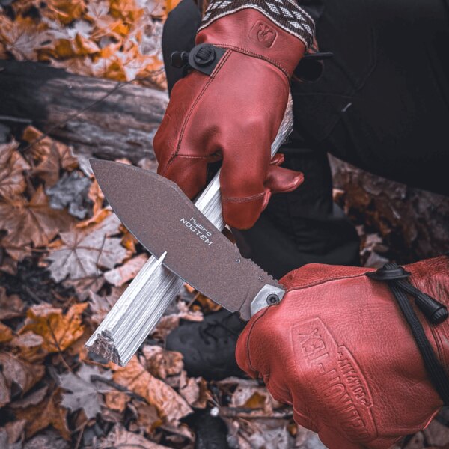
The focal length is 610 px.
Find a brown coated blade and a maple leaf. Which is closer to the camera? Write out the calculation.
Brown coated blade: at (180, 236), depth ≈ 47.0 cm
Maple leaf: at (87, 251), depth ≈ 73.1 cm
Depths: 47.0 < 73.1
Closer: brown coated blade
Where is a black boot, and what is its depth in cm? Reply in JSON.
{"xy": [209, 345], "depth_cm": 70.2}
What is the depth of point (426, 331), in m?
0.42
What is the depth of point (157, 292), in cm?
48.3
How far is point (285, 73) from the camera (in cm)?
50.5
